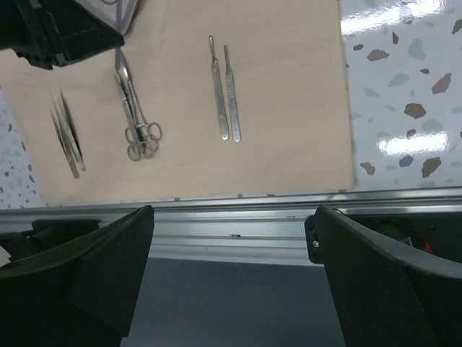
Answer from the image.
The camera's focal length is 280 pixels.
The slim silver instrument seen at 215,70 is located 278 mm from the end effector's fingertips.
